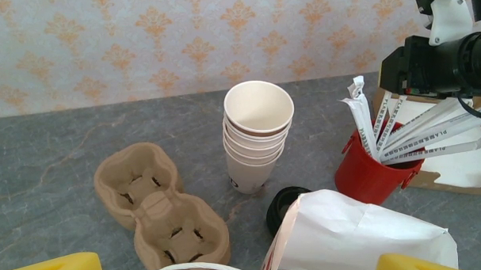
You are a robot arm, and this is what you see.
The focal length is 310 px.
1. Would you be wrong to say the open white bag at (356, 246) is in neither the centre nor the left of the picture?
no
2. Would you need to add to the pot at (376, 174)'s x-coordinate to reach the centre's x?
no
